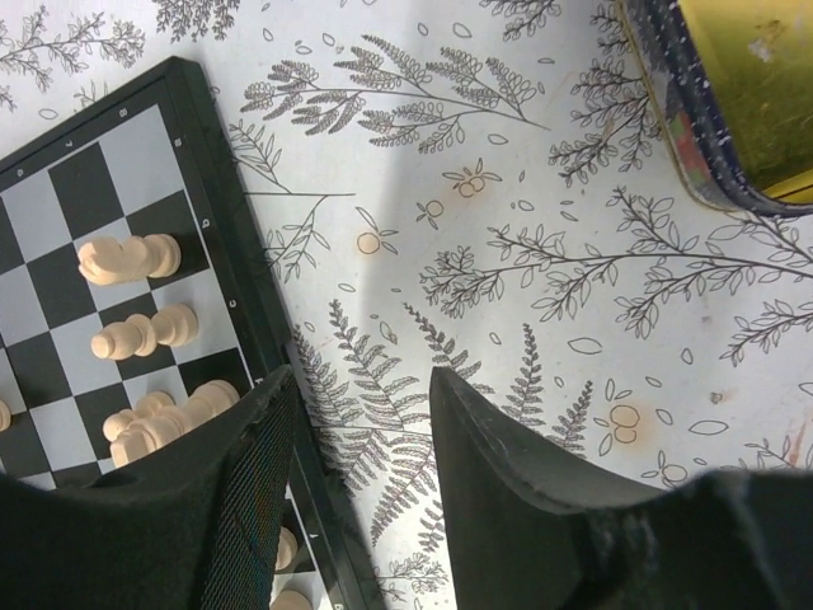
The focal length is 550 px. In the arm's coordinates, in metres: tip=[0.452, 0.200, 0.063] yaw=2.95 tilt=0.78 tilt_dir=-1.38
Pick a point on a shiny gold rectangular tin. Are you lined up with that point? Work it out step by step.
Shiny gold rectangular tin: at (800, 56)
Spot straight below the gripper: (421, 337)
Error right in the picture: about 0.106 m
Error up in the picture: about 0.086 m
Picture right, in the arm's axes = (cos(yaw), sin(yaw)) = (cos(2.95), sin(2.95)) = (-0.982, 0.190)
Picture up, in the arm's axes = (-sin(yaw), cos(yaw)) = (-0.190, -0.982)
Move = error right * picture right + error up * picture up = 0.106 * (-0.982, 0.190) + 0.086 * (-0.190, -0.982) = (-0.120, -0.064) m
New position = tip + move = (0.452, 0.200) + (-0.120, -0.064) = (0.332, 0.136) m
Distance to move = sqrt((-0.120)^2 + (-0.064)^2) = 0.136 m
Lined up (within 0.02 m)? 0.136 >= 0.02, so no
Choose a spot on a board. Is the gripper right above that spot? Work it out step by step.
Board: at (127, 174)
Spot straight below the gripper: (421, 337)
Error right in the picture: about -0.115 m
Error up in the picture: about 0.061 m
Picture right, in the arm's axes = (cos(yaw), sin(yaw)) = (cos(2.95), sin(2.95)) = (-0.982, 0.190)
Picture up, in the arm's axes = (-sin(yaw), cos(yaw)) = (-0.190, -0.982)
Move = error right * picture right + error up * picture up = -0.115 * (-0.982, 0.190) + 0.061 * (-0.190, -0.982) = (0.101, -0.082) m
New position = tip + move = (0.452, 0.200) + (0.101, -0.082) = (0.553, 0.118) m
Distance to move = sqrt(0.101^2 + (-0.082)^2) = 0.130 m
Lined up (within 0.02 m)? 0.130 >= 0.02, so no
